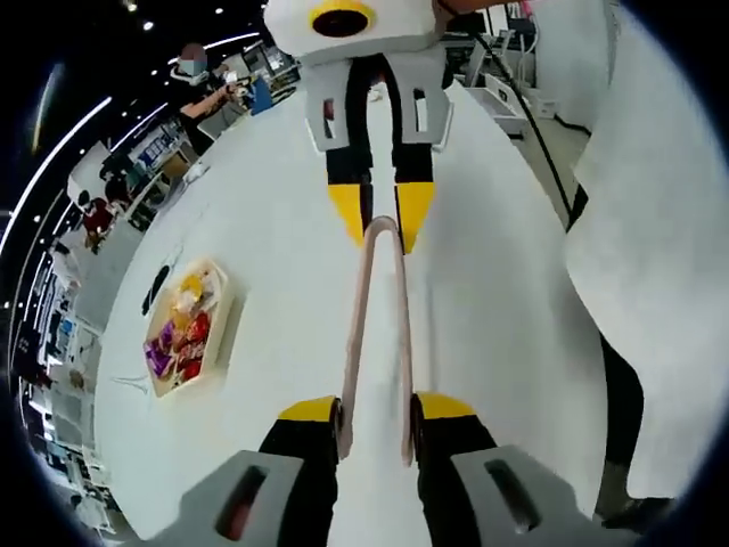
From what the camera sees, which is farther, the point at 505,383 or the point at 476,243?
the point at 476,243

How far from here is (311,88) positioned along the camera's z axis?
0.110 meters

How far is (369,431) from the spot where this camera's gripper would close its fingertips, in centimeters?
9.4

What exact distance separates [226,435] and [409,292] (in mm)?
273

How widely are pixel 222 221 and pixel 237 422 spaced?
452 millimetres

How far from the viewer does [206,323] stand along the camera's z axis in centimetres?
27.6

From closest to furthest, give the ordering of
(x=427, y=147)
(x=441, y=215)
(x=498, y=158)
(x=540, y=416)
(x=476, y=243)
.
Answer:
1. (x=427, y=147)
2. (x=540, y=416)
3. (x=476, y=243)
4. (x=441, y=215)
5. (x=498, y=158)

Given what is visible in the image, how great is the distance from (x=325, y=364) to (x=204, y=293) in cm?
23.6

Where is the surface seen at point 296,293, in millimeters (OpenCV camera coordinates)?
(-91, 13, 286)

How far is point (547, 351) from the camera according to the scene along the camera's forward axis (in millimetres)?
168

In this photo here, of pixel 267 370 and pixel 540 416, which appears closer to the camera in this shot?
pixel 540 416

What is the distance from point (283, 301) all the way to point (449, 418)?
25.1 cm

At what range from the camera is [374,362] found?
0.213m

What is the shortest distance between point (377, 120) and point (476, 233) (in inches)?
19.27

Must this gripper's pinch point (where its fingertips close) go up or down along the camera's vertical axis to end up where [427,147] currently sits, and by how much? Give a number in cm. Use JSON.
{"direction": "up", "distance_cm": 12.6}

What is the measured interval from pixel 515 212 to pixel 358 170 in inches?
9.13

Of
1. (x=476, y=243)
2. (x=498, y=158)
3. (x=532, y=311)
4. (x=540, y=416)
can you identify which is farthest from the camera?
(x=498, y=158)

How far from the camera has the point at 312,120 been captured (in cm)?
12.1

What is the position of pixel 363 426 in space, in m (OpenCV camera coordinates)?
(-0.006, 0.124, 0.182)

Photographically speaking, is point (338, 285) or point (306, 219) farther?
point (306, 219)

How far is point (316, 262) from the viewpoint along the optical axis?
1.002ft

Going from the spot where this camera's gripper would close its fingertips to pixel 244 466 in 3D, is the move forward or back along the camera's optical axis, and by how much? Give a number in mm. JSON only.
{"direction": "back", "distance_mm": 76}

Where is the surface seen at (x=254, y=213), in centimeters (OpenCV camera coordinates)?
(-23.9, -14.2, 44.0)

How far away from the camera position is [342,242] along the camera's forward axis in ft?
1.024

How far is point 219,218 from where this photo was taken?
0.497m

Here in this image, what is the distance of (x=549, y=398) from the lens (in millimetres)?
146

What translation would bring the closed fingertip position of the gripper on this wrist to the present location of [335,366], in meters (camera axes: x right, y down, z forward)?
(-0.032, 0.030, 0.097)
